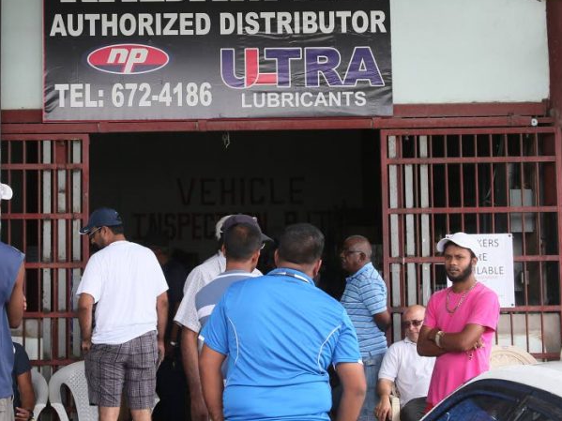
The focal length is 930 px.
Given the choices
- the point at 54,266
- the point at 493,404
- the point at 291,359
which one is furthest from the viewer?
the point at 54,266

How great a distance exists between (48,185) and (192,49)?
1.38 m

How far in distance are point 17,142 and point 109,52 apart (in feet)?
3.17

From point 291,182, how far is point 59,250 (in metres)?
6.14

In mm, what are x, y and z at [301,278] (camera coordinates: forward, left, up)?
(3467, -76, -253)

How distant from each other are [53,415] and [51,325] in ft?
2.01

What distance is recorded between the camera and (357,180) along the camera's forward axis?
1241 centimetres

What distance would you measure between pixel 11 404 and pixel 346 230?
27.7ft

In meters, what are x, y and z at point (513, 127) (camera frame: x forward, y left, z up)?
(6.52, -1.60, 0.57)

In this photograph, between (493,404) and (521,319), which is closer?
(493,404)

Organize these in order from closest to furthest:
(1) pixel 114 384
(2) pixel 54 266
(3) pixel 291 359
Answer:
1. (3) pixel 291 359
2. (1) pixel 114 384
3. (2) pixel 54 266

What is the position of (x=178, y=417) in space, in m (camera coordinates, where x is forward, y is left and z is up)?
(7.79, 0.86, -1.73)

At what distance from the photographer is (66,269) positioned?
645 cm

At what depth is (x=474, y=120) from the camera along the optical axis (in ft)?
21.4

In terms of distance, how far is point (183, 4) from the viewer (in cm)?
642

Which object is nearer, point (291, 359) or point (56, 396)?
point (291, 359)

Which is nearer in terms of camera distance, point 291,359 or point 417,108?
point 291,359

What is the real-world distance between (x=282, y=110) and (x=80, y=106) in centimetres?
139

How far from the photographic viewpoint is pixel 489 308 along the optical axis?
437cm

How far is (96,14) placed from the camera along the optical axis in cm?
638

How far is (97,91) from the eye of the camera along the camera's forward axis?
6331 mm

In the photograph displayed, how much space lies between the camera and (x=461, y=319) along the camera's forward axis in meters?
4.44

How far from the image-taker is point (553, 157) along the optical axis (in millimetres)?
6516
